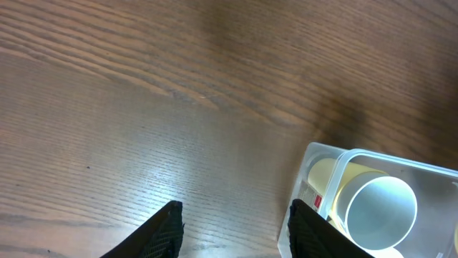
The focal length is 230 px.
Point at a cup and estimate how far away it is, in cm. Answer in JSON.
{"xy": [376, 203], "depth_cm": 24.9}
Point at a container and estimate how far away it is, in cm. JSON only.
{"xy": [431, 180], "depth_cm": 35.4}
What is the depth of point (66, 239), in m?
0.296
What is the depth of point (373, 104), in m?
0.325
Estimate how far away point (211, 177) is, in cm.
30.9
